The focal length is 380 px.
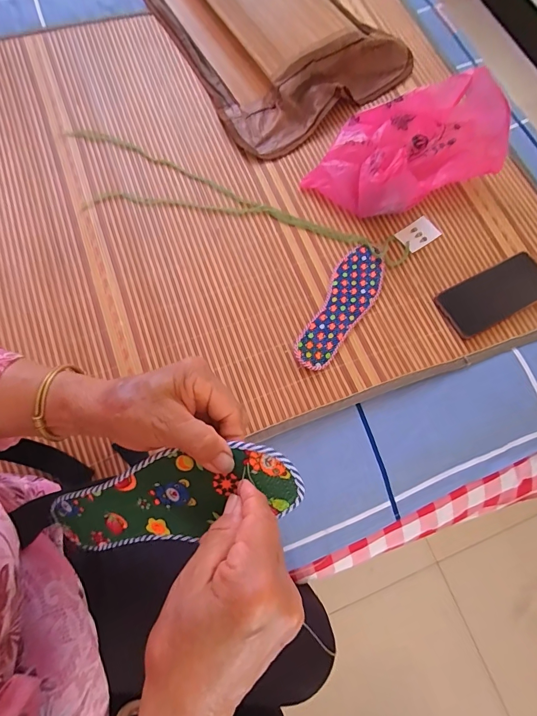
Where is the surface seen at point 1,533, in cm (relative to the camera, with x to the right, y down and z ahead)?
(-17.5, 11.5, 24.7)

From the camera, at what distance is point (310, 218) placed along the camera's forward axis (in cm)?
59.8

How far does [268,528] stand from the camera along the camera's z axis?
0.21 m

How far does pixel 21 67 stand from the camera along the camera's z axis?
646 millimetres

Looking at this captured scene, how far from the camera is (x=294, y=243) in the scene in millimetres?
576

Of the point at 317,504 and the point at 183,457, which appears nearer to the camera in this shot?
the point at 183,457

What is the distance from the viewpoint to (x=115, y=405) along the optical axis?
248 millimetres

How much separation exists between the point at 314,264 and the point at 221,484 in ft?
1.28

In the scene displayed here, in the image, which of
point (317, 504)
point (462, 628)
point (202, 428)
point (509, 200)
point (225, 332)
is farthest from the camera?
point (462, 628)

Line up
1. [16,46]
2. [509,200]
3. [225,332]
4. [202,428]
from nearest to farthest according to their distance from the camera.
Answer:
[202,428] < [225,332] < [509,200] < [16,46]

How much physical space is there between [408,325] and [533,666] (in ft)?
2.95

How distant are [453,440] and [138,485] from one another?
1.340 ft

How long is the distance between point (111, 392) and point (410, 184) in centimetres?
52.2

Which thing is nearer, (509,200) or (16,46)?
(509,200)

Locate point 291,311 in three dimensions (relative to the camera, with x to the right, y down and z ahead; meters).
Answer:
(0.033, -0.066, 0.535)

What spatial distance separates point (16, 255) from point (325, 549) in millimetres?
601

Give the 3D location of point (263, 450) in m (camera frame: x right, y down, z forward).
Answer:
(-0.003, 0.063, 0.256)

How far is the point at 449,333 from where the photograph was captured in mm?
528

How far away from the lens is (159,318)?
540 mm

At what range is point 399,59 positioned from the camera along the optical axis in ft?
2.22

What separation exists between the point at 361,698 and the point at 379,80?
128.3 cm

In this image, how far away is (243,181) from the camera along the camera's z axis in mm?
631

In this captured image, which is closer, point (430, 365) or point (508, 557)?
point (430, 365)
